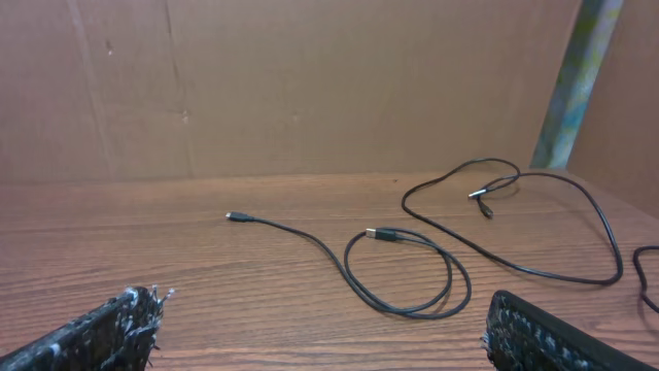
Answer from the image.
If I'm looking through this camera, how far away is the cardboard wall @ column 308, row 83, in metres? around 0.575 m
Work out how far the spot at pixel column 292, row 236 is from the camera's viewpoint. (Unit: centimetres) around 45.1 cm
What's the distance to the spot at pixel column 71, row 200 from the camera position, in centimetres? around 54.1 cm
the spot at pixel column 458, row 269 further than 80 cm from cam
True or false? false
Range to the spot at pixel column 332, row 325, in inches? around 12.5 in
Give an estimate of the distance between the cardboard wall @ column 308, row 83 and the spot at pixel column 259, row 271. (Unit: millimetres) around 336 mm
